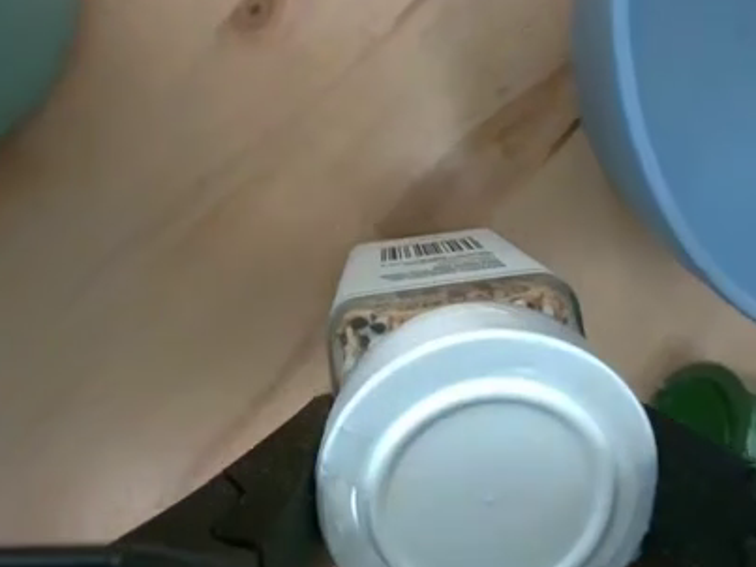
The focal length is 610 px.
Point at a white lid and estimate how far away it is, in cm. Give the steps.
Location: (488, 464)
Edge pixels: (317, 471), (655, 471)
Size in pixels = 655 - 317 = 338 px
Actual size ≈ 4.4 cm
Depth = focal length × actual size / size in pixels = 610 × 4.4 / 338 = 7.9 cm
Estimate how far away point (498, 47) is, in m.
0.167
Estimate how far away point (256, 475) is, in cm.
7.3
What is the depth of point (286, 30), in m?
0.157
